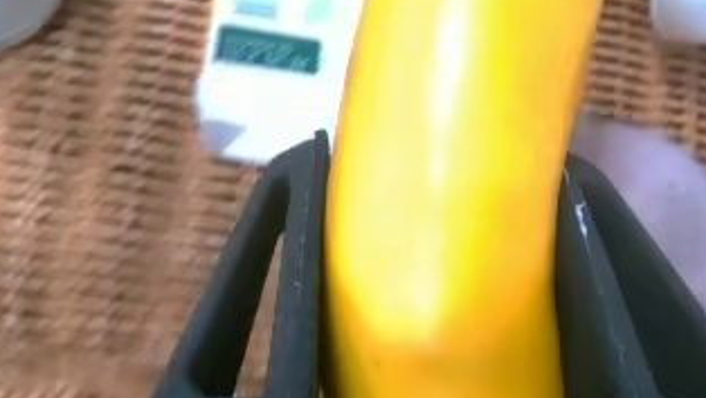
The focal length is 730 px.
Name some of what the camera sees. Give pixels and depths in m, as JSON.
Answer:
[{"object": "banana", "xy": [480, 129], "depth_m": 0.091}]

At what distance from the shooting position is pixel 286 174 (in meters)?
0.11

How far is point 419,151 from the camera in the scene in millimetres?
92

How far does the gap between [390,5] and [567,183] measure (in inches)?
1.41

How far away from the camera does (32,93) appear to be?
213mm

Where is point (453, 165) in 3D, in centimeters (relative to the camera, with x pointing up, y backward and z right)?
(0.4, -9.1, 1.3)

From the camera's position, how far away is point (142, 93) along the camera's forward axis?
217mm

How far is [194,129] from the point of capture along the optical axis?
21.8 cm

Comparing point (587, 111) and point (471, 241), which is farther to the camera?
point (587, 111)

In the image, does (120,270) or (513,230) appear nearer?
(513,230)

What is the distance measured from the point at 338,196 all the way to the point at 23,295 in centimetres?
13.7

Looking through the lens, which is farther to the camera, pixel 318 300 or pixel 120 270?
pixel 120 270

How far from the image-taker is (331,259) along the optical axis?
0.10 meters

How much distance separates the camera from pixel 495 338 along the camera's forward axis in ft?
0.30

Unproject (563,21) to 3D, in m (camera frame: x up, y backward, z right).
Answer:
(0.023, -0.095, 0.028)

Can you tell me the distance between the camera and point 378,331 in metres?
0.09

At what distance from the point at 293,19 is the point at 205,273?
7.7 centimetres

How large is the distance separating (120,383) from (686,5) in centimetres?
19.1
